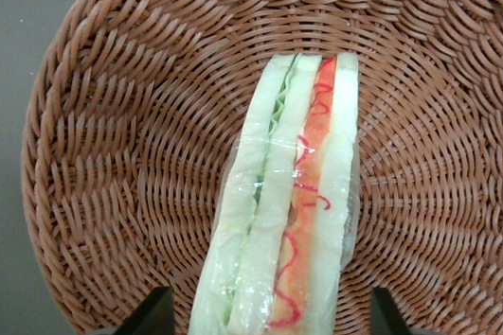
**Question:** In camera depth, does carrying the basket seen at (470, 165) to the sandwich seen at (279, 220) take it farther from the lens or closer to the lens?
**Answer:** Closer

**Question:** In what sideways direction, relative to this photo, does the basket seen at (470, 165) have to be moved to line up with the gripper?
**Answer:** Left

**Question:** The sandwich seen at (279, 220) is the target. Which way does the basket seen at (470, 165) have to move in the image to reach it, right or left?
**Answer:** Left

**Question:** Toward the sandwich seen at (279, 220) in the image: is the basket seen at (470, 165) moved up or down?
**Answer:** Down

